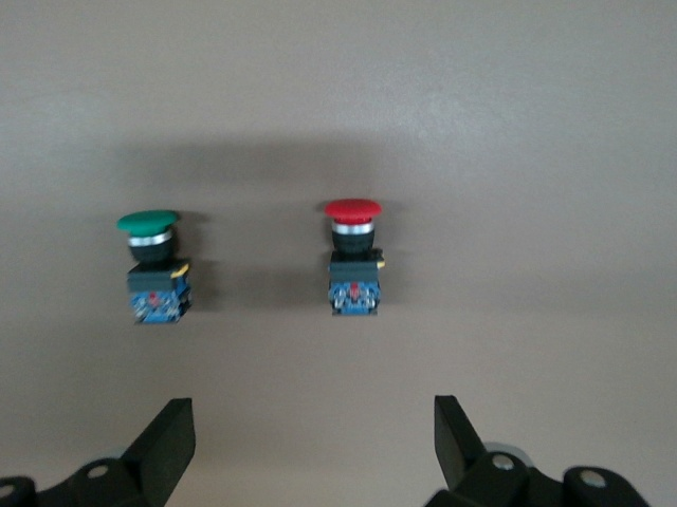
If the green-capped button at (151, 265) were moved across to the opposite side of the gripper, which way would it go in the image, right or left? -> right
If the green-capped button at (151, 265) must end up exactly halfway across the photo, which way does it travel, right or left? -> right
